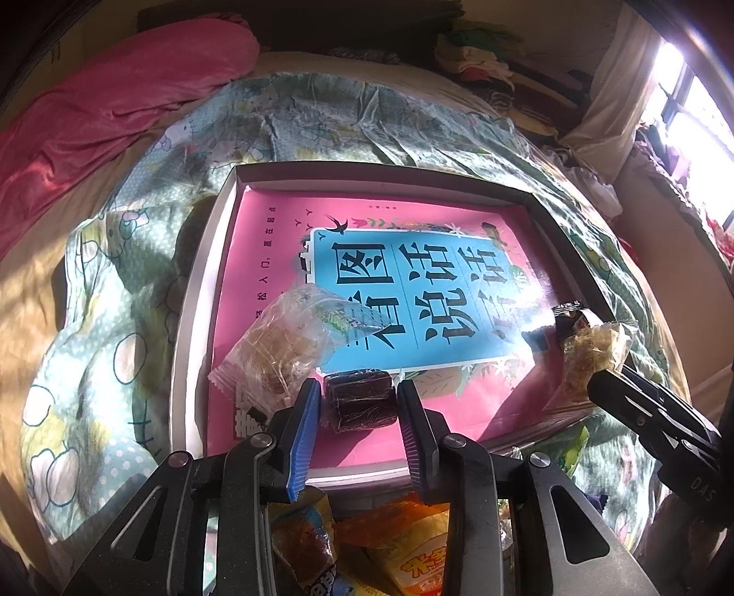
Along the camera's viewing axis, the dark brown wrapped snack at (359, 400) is 117 millimeters out.
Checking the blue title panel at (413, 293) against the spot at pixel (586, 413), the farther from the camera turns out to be the blue title panel at (413, 293).
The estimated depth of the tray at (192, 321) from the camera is 127 millimeters.
